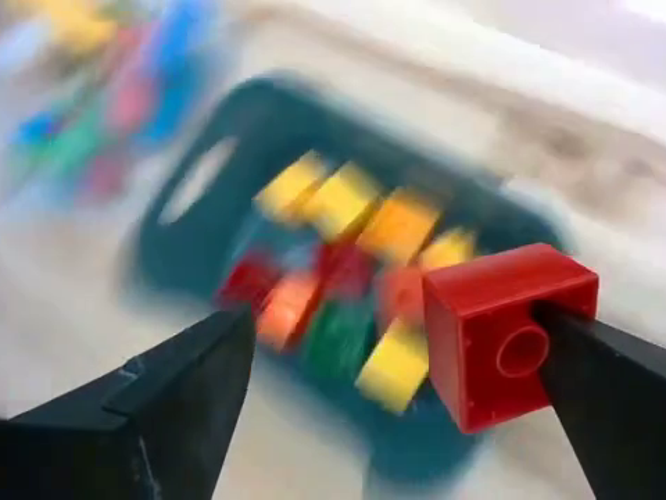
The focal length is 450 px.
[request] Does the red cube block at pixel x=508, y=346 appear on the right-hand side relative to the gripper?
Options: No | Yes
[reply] Yes
